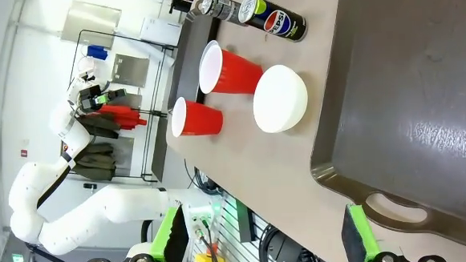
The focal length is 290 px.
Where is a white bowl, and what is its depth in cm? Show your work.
Pixel: (281, 99)
Edges: (280, 65), (280, 131)
Size in the image = 131 - 65 = 66 px
True size: about 10.8 cm
Distance from the camera = focal length * true size / size in the image = 290 * 10.8 / 66 = 47.5 cm
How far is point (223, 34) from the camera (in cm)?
77.6
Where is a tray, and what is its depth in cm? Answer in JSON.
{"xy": [415, 129], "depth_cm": 30.7}
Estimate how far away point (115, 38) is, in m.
3.41
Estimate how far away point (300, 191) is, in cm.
46.1
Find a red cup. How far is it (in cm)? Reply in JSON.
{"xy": [227, 73], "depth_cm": 53.0}
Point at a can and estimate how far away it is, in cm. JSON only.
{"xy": [259, 13], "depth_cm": 43.5}
